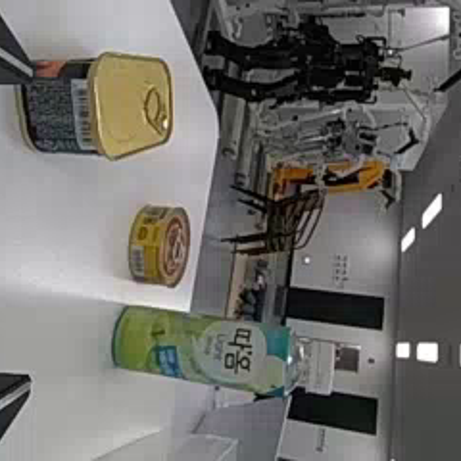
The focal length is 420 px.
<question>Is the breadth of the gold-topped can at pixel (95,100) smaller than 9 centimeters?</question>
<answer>Yes</answer>
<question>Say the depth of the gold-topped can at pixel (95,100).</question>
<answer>About 0.210 meters.</answer>
